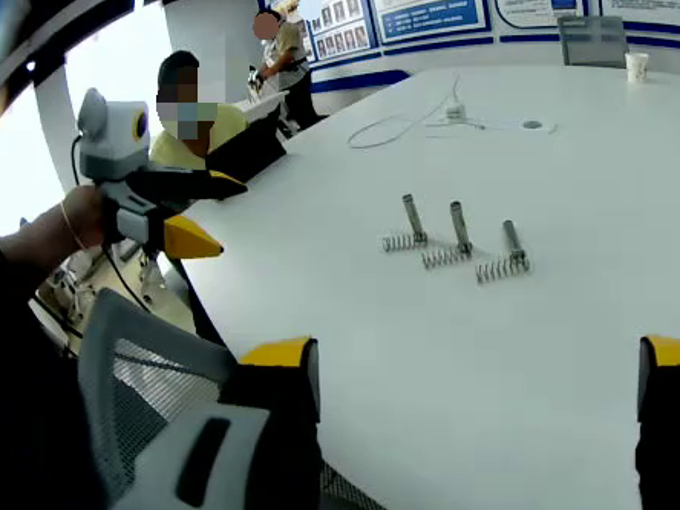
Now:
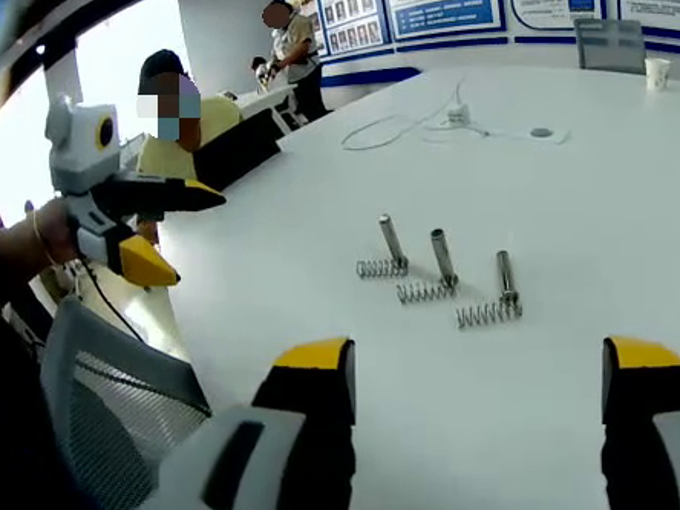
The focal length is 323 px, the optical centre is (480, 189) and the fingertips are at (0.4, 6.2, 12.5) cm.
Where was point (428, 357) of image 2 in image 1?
[453, 308]
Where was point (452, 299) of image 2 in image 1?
[469, 261]
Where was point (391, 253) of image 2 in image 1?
[412, 228]
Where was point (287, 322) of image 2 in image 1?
[315, 298]
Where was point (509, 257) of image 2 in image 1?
[514, 225]
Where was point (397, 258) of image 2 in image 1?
[418, 232]
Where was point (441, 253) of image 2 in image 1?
[459, 223]
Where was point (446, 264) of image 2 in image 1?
[463, 233]
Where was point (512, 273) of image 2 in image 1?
[518, 238]
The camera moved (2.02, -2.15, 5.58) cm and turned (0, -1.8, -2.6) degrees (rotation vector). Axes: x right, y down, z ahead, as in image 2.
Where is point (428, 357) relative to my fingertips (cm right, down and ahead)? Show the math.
Same point in image 1: (453, 308)
Lens distortion: too large to triangulate
Depth ≈ 21.8 cm
Right of the camera ≈ -4.0 cm
Down from the camera ≈ 12.7 cm
From the fingertips = (right, down, depth) − fingertips = (-4.0, 12.7, 21.8) − (0.4, 6.2, 12.5) = (-4.4, 6.5, 9.3) cm
Is that point where the fingertips would close? no
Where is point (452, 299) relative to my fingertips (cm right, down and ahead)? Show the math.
Same point in image 1: (469, 261)
Lens distortion: too large to triangulate
Depth ≈ 26.7 cm
Right of the camera ≈ -2.4 cm
Down from the camera ≈ 9.5 cm
From the fingertips = (right, down, depth) − fingertips = (-2.4, 9.5, 26.7) − (0.4, 6.2, 12.5) = (-2.8, 3.3, 14.2) cm
Is that point where the fingertips would close? no
